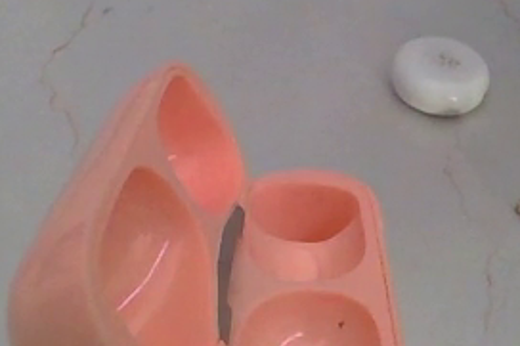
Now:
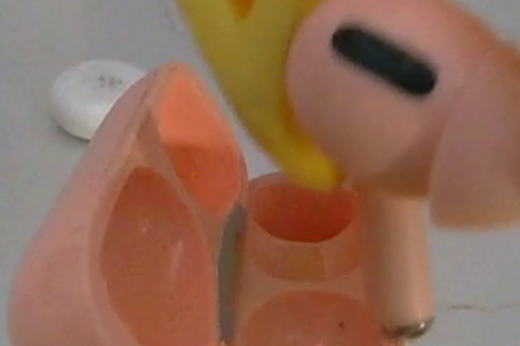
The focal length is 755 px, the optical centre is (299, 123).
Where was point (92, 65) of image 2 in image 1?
[433, 41]
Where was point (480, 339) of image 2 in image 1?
out of view
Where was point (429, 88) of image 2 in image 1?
out of view
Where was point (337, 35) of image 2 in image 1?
out of view
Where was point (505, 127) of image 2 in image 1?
out of view
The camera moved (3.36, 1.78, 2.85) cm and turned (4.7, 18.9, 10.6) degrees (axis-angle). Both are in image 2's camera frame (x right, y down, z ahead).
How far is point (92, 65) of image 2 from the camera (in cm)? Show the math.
Same point in image 1: (433, 41)
Lens distortion: small
Corrected for the turn = (433, 41) rotated by (-4.7, -18.9, -10.6) degrees = (171, 104)
Disparity in x = 171 - 92 = 79 px
Pixels from centre = 171 - 299 = -128 px
Depth = (focal length · move right - pixels from centre · move ahead) / disparity = (755 · 3.36 - (-128) · 2.85) / 79 = (2536.8 - (-364.8)) / 79 = 2901.6 / 79 = 36.7 cm
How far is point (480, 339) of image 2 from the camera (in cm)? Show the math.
Same point in image 1: out of view, so can't triangulate
Depth by eye ≈ 28.1 cm
